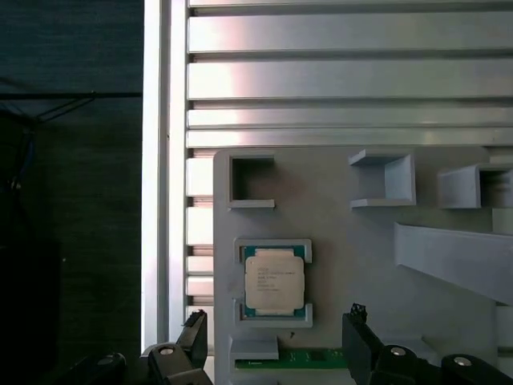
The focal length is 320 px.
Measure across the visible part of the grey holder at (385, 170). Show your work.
Real span ≈ 3.8 cm
Edge pixels: (381, 149), (383, 206)
Span in the image = √((383 − 381)² + (206 − 149)²) = 57 px
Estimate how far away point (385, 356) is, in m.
0.10
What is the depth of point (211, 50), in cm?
26.3
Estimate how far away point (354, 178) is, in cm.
24.9
